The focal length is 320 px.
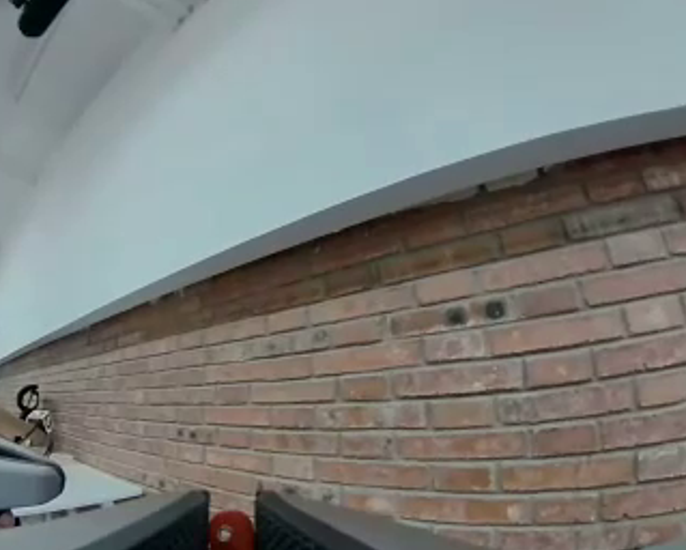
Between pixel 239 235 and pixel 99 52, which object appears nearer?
pixel 239 235

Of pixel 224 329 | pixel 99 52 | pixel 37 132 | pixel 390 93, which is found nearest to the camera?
pixel 390 93

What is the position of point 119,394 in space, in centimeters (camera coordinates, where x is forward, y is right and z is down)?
(98.1, -84.3, 45.3)

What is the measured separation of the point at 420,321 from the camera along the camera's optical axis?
64.6cm

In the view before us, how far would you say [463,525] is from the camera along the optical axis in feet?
1.635

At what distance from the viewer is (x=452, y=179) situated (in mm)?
605

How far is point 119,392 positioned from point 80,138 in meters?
1.687

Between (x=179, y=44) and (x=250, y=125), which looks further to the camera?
(x=179, y=44)

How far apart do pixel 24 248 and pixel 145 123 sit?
1828mm

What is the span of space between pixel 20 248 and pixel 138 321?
2.101m

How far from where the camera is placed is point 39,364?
1457 millimetres

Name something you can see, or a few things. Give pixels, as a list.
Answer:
- brick wall (575,368)

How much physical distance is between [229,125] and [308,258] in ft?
1.457

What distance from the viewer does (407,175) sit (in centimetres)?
58.6

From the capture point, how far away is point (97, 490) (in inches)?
27.30

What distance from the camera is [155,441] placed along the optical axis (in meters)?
0.840

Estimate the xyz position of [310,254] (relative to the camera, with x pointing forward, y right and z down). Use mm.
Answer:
(788, -75, -50)

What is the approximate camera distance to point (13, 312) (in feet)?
5.254
